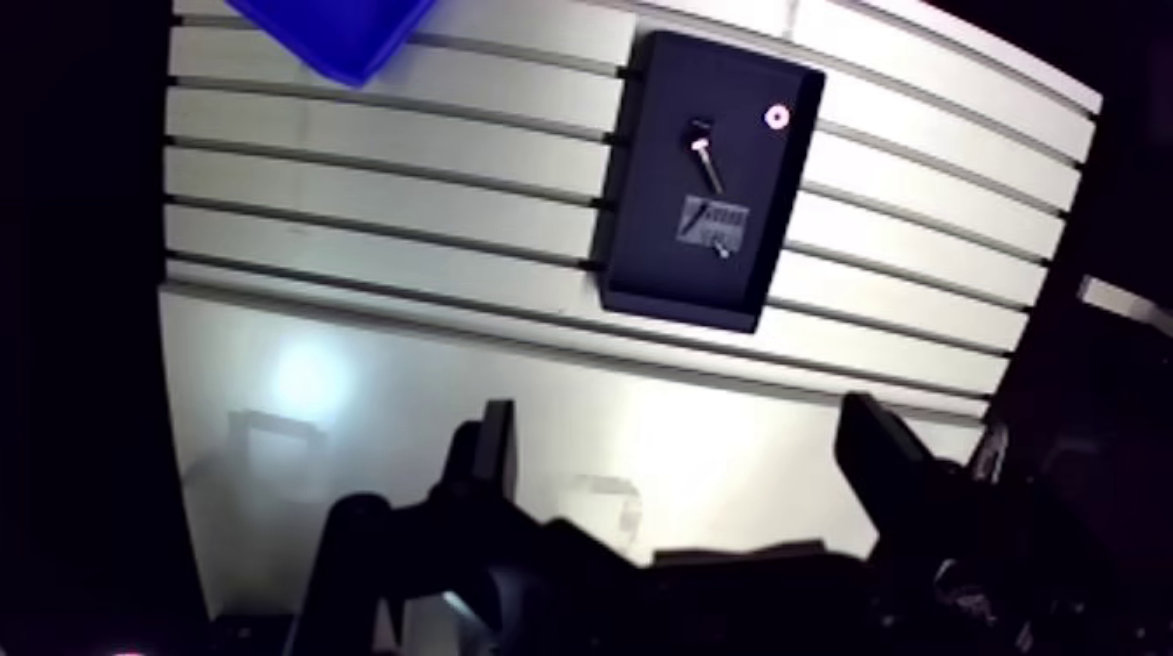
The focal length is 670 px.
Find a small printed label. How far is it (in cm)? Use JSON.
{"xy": [714, 220], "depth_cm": 49.3}
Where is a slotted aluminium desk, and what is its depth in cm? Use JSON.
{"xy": [349, 210], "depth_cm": 49.4}
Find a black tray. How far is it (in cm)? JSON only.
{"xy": [655, 245], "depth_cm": 50.2}
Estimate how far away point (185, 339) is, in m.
0.53
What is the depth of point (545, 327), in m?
0.54
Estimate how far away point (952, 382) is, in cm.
57.0
